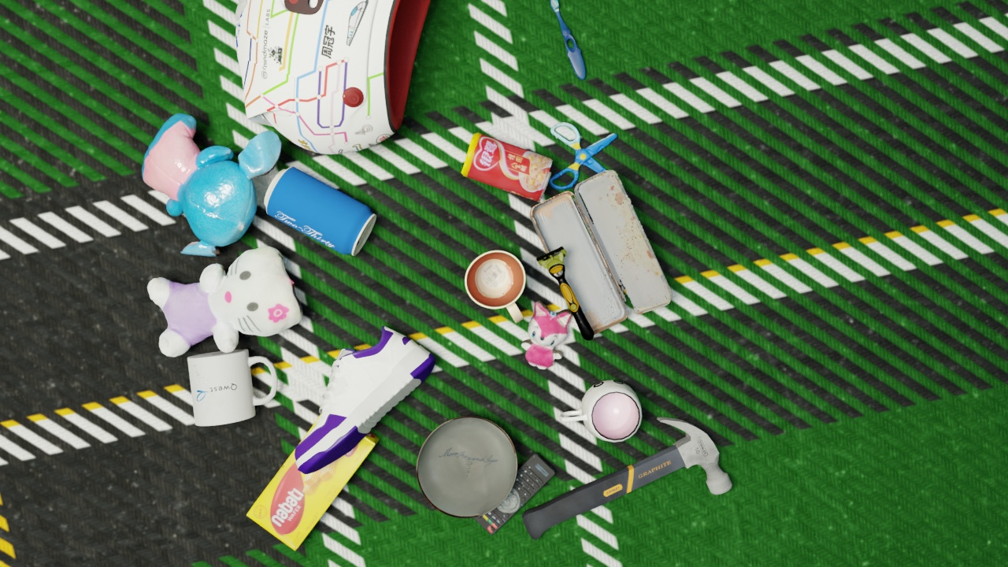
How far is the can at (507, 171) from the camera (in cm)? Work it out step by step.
Opposite edges: (466, 154), (548, 181)
True span ≈ 12.6 cm
Apparent span = sqrt((548 - 466)^2 + (181 - 154)^2) = 86 px
Focal length ≈ 720 px
Depth = focal length * true span / apparent span = 720 * 12.6 / 86 = 105.5 cm
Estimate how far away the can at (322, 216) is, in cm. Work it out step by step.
Opposite edges: (256, 178), (367, 238)
True span ≈ 18.5 cm
Apparent span = sqrt((367 - 256)^2 + (238 - 178)^2) = 126 px
Depth = focal length * true span / apparent span = 720 * 18.5 / 126 = 105.7 cm
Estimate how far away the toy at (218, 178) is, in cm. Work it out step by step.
Opposite edges: (190, 115), (190, 254)
True span ≈ 19.8 cm
Apparent span = 254 - 115 = 139 px
Depth = focal length * true span / apparent span = 720 * 19.8 / 139 = 102.6 cm
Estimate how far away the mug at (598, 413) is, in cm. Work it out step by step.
Opposite edges: (582, 397), (640, 426)
True span ≈ 9.6 cm
Apparent span = sqrt((640 - 582)^2 + (426 - 397)^2) = 65 px
Depth = focal length * true span / apparent span = 720 * 9.6 / 65 = 106.3 cm
